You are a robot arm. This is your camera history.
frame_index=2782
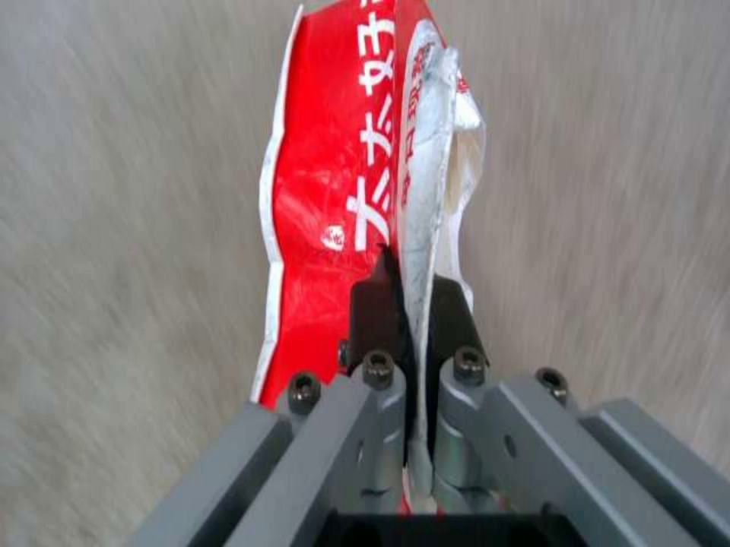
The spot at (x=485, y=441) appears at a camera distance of 0.08 m.
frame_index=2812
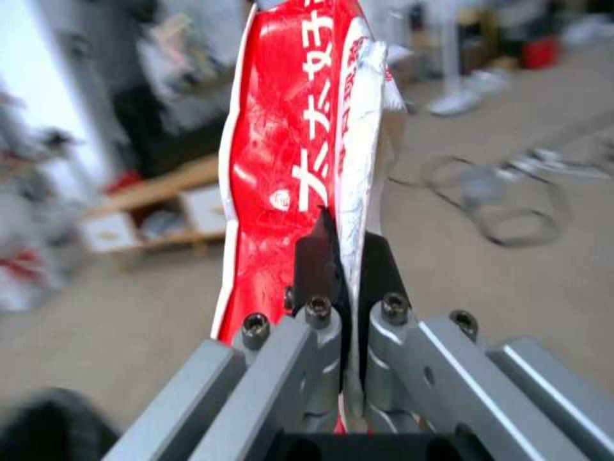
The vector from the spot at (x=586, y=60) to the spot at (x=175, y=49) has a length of 3.10 m.
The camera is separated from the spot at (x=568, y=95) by 1.73 m.
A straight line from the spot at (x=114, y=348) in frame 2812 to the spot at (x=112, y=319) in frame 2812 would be 0.29 m long.
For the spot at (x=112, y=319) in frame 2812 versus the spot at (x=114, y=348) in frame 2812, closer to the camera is the spot at (x=114, y=348) in frame 2812.
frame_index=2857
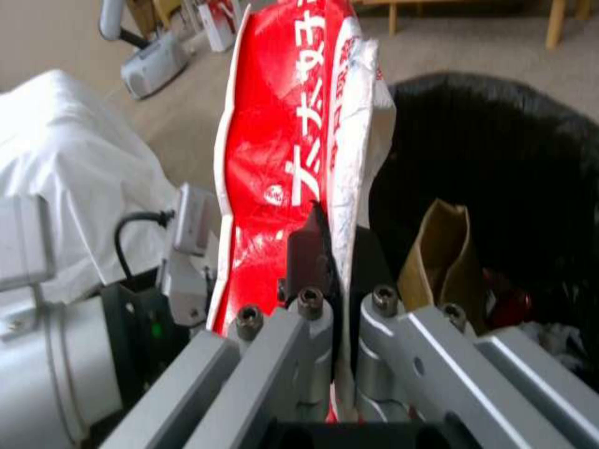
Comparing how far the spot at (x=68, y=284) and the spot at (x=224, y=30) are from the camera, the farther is the spot at (x=224, y=30).
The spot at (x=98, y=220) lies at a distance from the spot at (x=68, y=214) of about 0.04 m.
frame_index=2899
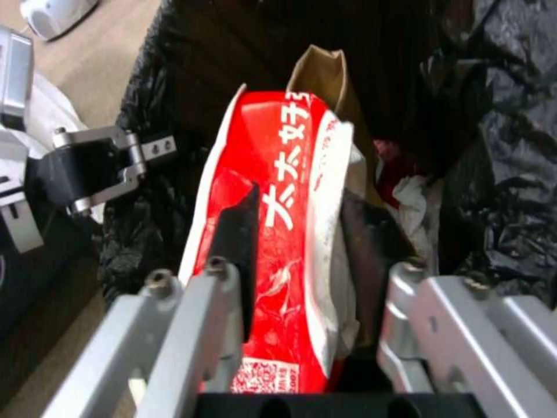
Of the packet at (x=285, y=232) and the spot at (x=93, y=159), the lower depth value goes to the packet at (x=285, y=232).
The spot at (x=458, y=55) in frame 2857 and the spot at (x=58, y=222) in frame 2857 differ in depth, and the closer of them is the spot at (x=58, y=222) in frame 2857.
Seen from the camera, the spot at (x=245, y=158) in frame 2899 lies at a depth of 0.15 m.
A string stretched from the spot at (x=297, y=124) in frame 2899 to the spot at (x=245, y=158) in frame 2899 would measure 0.03 m.
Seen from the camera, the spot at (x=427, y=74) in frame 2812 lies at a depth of 3.21 m.
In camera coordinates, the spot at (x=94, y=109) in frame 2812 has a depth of 3.46 m.
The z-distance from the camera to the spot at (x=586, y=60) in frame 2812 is 2.01 m.
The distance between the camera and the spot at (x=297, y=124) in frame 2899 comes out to 0.15 m.
